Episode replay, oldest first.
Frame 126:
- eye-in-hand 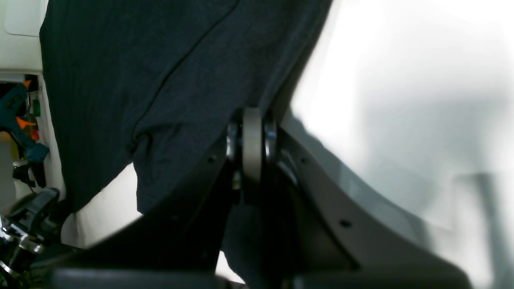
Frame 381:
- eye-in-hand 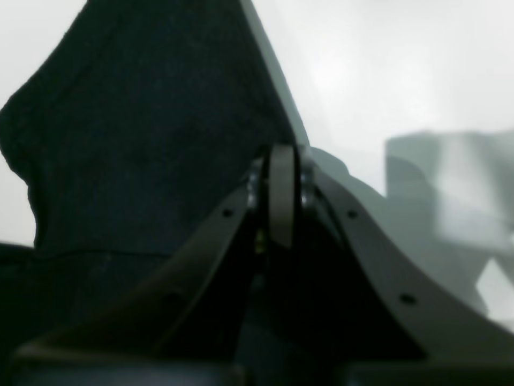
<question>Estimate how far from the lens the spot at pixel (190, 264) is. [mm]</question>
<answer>approx. 69mm</answer>
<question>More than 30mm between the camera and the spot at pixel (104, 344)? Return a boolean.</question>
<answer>true</answer>
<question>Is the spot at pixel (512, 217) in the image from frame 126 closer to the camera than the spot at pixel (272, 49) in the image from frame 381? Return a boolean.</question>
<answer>true</answer>
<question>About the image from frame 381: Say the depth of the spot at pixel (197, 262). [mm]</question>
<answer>approx. 70mm</answer>
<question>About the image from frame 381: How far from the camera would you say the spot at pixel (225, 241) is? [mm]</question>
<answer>approx. 76mm</answer>
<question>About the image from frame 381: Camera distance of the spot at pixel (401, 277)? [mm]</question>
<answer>approx. 59mm</answer>
